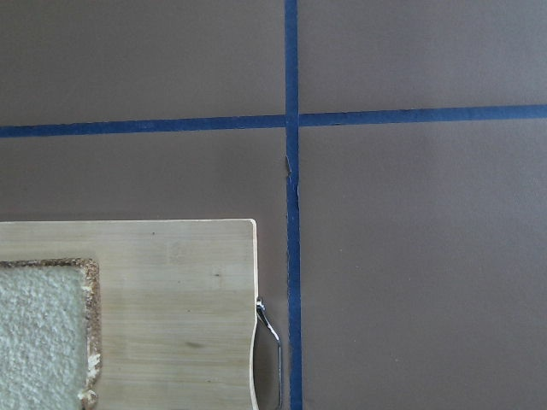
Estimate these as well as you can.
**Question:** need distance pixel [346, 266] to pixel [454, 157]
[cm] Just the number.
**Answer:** 11.9

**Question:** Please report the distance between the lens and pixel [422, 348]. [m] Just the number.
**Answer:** 0.311

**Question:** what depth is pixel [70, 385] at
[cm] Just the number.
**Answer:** 32.1

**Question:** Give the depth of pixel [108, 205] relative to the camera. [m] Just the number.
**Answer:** 0.335

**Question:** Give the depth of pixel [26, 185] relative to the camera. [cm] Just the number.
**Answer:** 34.3

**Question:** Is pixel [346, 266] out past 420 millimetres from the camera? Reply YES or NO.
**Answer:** NO

